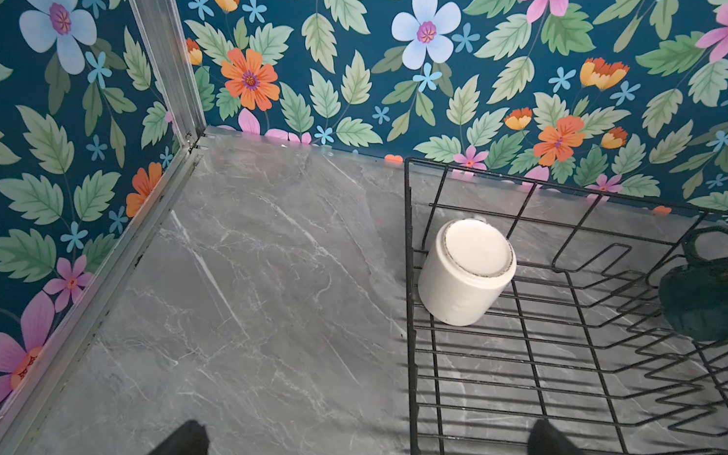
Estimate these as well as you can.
What is the depth value of the spot at pixel (713, 340), in cm? ~35.0 cm
Which object, the spot at pixel (15, 259) or the spot at pixel (503, 15), has more distance to the camera? The spot at pixel (503, 15)
Judge whether the spot at pixel (101, 59) lies more than 70 cm away from the camera. (yes/no) No
Given 20 cm, is the spot at pixel (627, 412) nearer the camera than that? (yes/no) No
If I'm looking through this camera, how far away is the spot at pixel (497, 154), in cm? ~55.8 cm
For the log: distance between the spot at pixel (497, 154) and the spot at pixel (101, 59), in cm? ~55.7 cm
What distance separates the spot at pixel (274, 250) from the camera, in cm? ~41.6 cm
